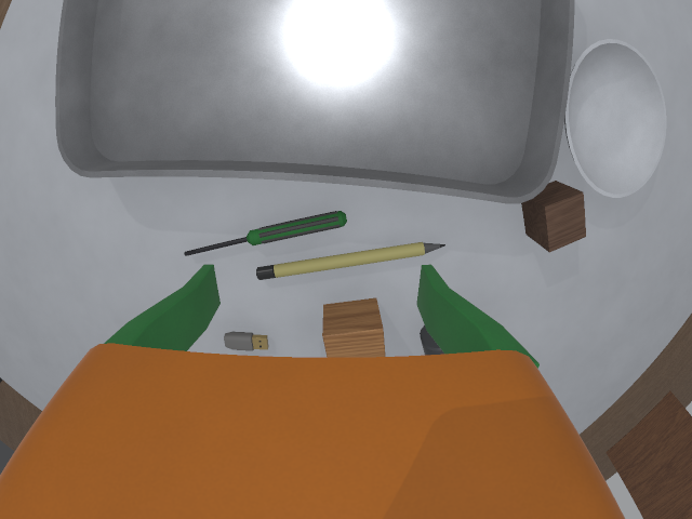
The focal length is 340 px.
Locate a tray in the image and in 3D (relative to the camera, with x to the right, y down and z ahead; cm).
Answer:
[318,91], at (-1.7, -10.1, 18.6)

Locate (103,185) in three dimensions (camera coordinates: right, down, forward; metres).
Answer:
(-0.182, -0.056, 0.204)

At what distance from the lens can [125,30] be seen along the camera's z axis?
156 mm

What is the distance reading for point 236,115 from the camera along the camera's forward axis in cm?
18.9

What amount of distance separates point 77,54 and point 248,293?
21.8 cm

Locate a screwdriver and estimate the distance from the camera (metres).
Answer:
(283,230), 0.214 metres

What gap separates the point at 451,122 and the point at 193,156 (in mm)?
168

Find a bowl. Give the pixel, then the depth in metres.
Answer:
(615, 118), 0.190 metres

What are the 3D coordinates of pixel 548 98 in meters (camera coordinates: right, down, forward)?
(0.128, -0.102, 0.170)

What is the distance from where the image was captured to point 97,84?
17.0 centimetres

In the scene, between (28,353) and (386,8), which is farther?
(28,353)

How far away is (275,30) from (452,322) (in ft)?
0.617

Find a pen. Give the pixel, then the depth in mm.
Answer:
(345,260), 227 mm

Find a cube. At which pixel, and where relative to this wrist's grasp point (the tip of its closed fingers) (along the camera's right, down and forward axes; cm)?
[353, 329], offset (1.9, 3.3, 5.3)

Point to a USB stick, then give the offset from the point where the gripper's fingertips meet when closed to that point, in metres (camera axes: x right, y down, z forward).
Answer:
(245, 341), offset (-0.064, 0.051, 0.087)

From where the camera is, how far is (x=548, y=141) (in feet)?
0.574

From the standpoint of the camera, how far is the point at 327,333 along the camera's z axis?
0.217 meters

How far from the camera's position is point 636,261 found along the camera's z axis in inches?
9.81

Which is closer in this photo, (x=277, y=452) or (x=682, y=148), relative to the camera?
(x=277, y=452)

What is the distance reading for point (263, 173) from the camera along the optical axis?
17.3cm

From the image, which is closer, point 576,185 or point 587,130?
point 587,130

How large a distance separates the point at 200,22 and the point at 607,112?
0.296 metres

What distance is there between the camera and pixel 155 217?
21.7cm
